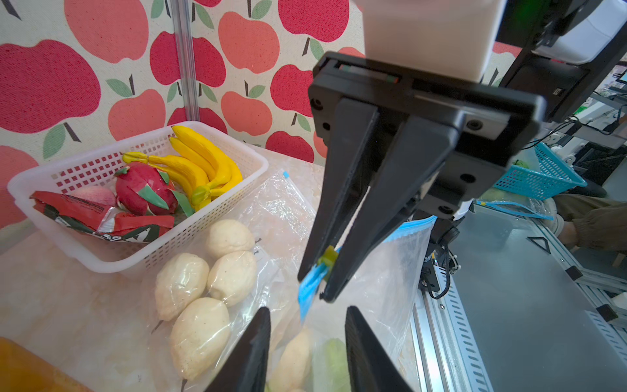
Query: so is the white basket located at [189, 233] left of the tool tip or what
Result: yes
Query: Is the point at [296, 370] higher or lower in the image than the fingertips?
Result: In the image, the point at [296, 370] appears lower than the fingertips.
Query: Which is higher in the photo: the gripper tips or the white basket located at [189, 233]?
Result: The white basket located at [189, 233] is higher in the photo.
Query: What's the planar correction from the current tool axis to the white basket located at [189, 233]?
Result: It's 20.3 cm to the left and 13.9 cm down in the gripper's frame.
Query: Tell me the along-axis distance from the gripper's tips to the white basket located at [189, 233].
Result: Looks like 24.0 cm.
